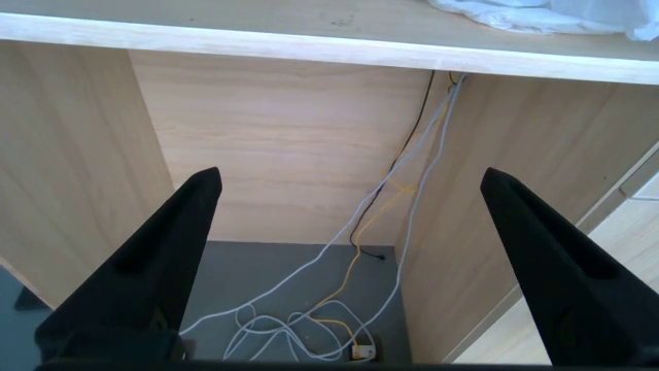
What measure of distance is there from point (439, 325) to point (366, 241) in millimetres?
456

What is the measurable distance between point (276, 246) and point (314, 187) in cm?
33.9

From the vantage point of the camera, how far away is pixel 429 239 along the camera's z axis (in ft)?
3.19

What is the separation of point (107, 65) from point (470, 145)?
781 mm

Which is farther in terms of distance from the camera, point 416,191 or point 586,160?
point 416,191

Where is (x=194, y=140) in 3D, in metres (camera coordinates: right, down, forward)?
(-0.371, -0.152, 0.938)

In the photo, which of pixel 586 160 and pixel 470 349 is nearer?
pixel 586 160

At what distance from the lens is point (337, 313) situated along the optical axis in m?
1.15

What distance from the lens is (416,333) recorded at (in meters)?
1.06

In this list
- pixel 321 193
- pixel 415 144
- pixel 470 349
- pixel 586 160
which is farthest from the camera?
pixel 321 193

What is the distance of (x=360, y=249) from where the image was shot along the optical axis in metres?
1.30

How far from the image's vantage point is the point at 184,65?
780mm

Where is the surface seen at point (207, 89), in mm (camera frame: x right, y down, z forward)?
(-295, -258, 826)

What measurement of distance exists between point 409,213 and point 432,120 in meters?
0.38

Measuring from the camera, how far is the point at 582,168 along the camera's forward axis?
1.544 feet

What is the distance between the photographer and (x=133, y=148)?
80.4cm

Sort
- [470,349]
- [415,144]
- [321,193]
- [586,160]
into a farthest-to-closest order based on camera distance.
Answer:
[321,193] → [415,144] → [470,349] → [586,160]

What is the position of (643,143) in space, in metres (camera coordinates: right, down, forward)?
(0.357, -0.061, 0.391)

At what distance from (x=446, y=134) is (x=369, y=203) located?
0.36 meters

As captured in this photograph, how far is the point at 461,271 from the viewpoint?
2.585ft

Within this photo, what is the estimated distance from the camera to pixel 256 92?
83.8cm

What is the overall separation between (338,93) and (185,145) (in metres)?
0.45

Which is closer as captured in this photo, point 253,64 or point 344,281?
point 253,64
